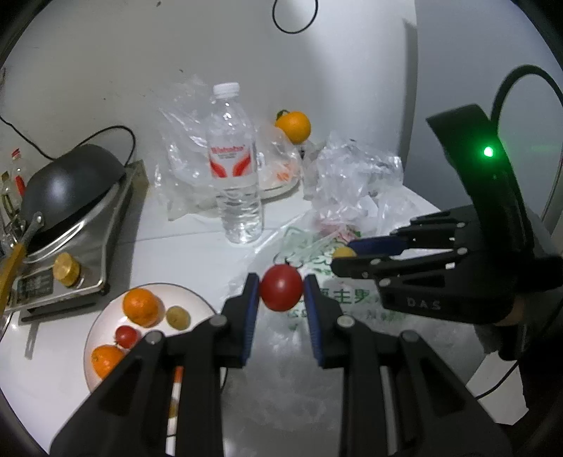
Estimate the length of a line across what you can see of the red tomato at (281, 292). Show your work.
Actual size: about 2.7 cm
Opposite edges: (280, 263), (282, 312)
Size in pixels = sqrt((282 - 280)^2 + (312 - 263)^2) = 49 px
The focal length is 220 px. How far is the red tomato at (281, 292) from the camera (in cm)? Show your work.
Depth = focal length * actual size / size in pixels = 220 * 2.7 / 49 = 12.1 cm
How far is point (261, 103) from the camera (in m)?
0.543
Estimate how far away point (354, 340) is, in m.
0.064
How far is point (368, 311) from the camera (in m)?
0.223
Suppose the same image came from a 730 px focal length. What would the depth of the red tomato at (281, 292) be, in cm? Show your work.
Depth = focal length * actual size / size in pixels = 730 * 2.7 / 49 = 40.2 cm
